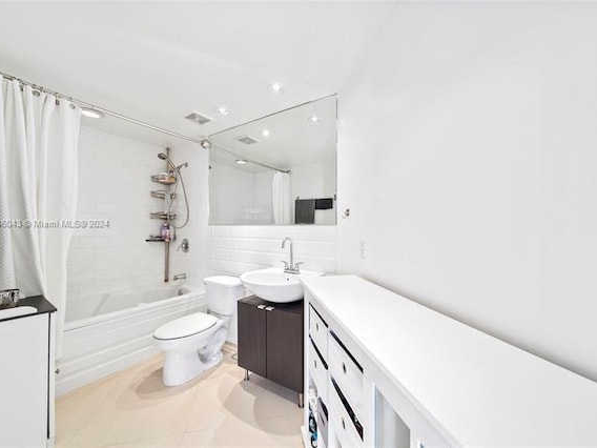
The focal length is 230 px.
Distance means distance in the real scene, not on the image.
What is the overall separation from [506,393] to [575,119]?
0.60 metres

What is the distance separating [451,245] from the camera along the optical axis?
783 millimetres

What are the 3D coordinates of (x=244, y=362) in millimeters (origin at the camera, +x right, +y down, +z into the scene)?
(-412, 1077, 1792)

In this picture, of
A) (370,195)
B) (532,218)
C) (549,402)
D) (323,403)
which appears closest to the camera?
(549,402)

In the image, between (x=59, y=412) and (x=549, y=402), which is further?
(x=59, y=412)

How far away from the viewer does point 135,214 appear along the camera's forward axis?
2.88 meters

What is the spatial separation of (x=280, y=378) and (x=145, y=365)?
53.2 inches

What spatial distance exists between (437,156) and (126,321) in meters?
2.62

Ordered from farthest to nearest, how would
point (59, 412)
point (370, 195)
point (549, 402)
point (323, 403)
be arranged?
point (59, 412) > point (370, 195) > point (323, 403) > point (549, 402)

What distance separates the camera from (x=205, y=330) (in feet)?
6.22

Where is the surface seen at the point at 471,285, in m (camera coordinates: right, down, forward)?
(0.57, 0.20, 0.71)

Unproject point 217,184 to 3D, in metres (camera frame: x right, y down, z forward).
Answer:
(-0.94, -0.47, 2.72)

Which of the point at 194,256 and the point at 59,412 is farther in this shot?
the point at 194,256

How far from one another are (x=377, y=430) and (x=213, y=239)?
2449 mm

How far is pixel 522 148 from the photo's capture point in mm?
572

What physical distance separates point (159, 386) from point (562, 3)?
280cm

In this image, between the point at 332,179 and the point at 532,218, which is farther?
the point at 332,179

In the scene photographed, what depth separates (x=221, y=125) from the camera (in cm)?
241

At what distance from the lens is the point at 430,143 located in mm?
884

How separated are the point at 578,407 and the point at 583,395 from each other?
47mm

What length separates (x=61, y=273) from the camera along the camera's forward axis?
1711 mm

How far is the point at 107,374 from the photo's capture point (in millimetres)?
1964

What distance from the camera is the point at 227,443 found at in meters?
1.33
